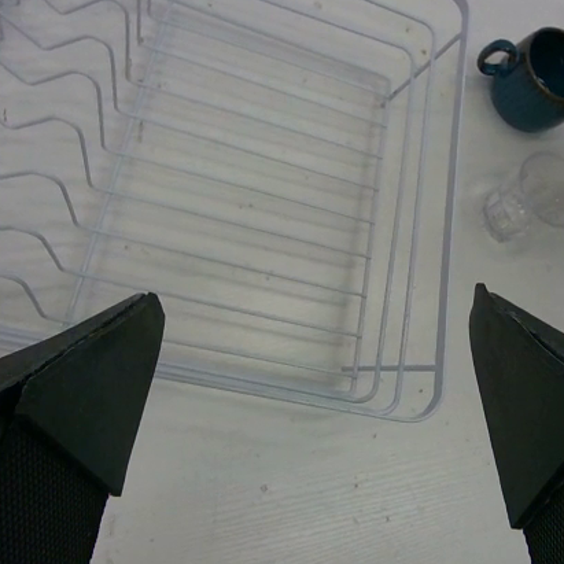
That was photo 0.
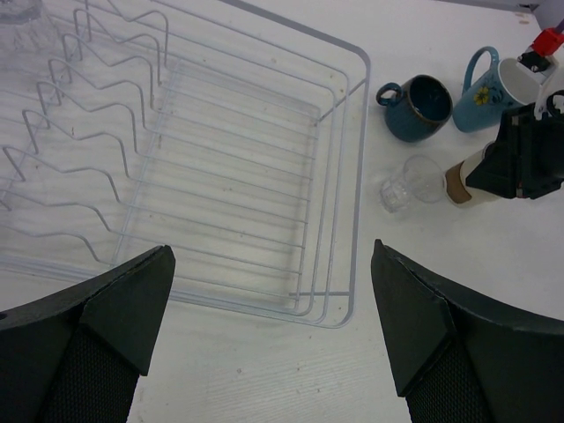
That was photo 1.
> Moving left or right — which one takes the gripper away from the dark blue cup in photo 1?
left
